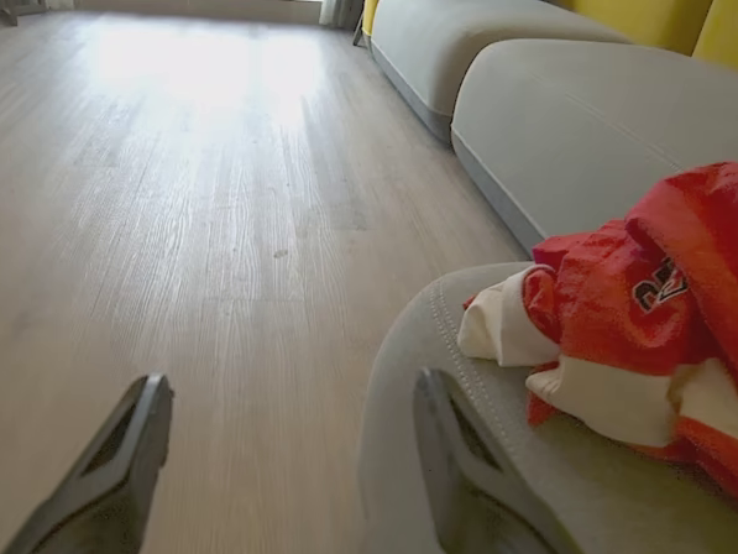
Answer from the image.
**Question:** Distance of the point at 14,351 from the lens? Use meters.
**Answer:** The camera is 0.86 m from the point at 14,351.

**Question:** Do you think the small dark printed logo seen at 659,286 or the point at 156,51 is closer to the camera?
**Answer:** The small dark printed logo seen at 659,286 is nearer.

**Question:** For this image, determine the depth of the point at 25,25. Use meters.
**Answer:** Somewhere near 2.73 m.

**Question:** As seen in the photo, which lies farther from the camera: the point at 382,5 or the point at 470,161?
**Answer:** The point at 382,5 is further.

